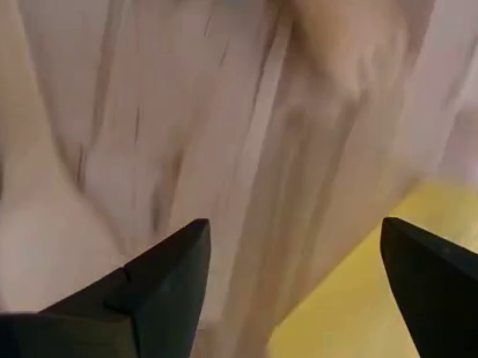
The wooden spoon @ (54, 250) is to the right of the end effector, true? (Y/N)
N
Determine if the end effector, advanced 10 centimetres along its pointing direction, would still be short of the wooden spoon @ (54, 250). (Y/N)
N
